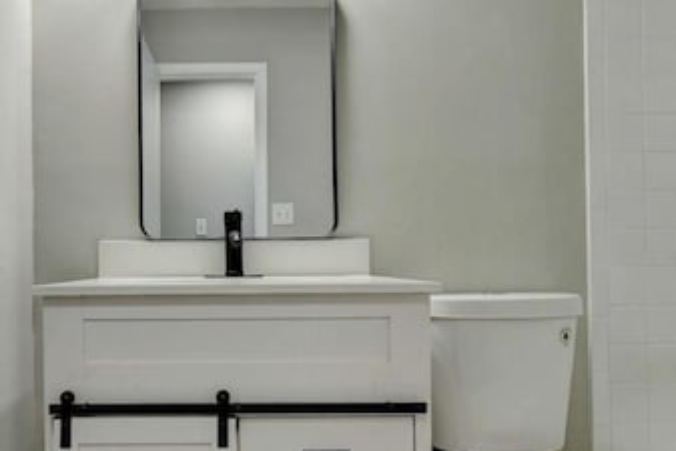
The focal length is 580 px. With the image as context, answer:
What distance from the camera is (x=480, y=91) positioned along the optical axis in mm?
1785

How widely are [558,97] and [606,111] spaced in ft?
0.45

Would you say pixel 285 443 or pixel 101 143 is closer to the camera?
pixel 285 443

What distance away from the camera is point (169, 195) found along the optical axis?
1626 mm

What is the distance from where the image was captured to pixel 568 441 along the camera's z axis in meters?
1.79

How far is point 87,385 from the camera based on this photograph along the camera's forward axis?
3.59ft

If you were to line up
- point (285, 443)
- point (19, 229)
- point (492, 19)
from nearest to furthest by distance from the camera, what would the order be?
point (285, 443) < point (19, 229) < point (492, 19)

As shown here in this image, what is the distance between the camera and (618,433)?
1.78m

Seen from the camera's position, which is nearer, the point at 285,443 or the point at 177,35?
the point at 285,443

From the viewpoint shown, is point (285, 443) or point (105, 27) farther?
point (105, 27)

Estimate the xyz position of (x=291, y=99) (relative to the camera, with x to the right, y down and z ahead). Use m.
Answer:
(-0.14, -0.37, 1.68)

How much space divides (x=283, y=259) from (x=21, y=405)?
83cm

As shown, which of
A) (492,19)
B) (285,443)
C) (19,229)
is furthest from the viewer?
(492,19)

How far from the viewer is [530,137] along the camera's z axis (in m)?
1.80

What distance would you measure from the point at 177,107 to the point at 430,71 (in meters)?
0.75

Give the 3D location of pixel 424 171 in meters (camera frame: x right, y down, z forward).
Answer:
(0.24, -0.16, 1.75)

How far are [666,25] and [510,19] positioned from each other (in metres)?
0.44

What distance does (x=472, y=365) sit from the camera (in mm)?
1480

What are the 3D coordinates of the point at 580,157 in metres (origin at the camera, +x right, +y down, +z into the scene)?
(0.68, -0.20, 1.82)

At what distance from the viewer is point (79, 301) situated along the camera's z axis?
3.62 ft

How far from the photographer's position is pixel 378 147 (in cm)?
174

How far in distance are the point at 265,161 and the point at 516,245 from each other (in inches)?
30.3

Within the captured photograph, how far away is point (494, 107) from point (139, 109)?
104 cm
